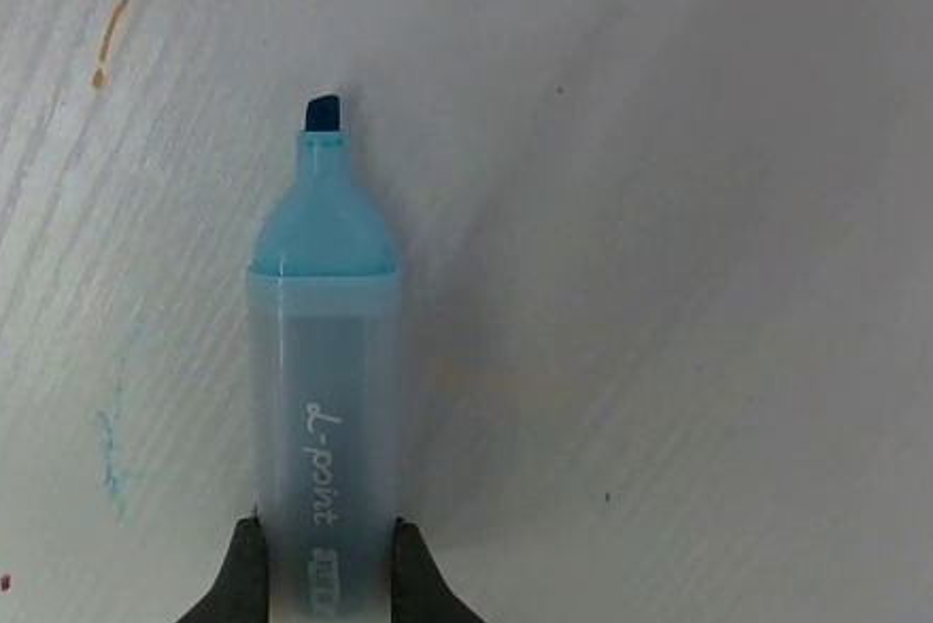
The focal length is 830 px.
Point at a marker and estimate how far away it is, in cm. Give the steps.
Position in the image: (324, 285)
Edges: (256, 397), (396, 397)
Span in the image = 396 - 256 = 140 px
Actual span ~ 2.2 cm
Distance = focal length * actual span / span in the image = 830 * 2.2 / 140 = 13.0 cm
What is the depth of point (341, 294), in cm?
12.1
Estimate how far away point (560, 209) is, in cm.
13.0
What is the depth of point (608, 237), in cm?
13.1
